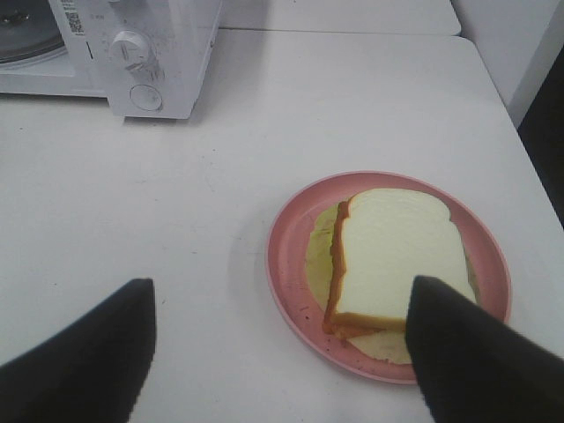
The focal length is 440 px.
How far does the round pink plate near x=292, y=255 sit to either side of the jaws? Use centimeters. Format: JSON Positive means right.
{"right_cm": 1.5}
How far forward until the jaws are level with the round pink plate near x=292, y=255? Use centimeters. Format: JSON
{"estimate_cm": 26.5}
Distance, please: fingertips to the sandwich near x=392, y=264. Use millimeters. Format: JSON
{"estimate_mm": 252}
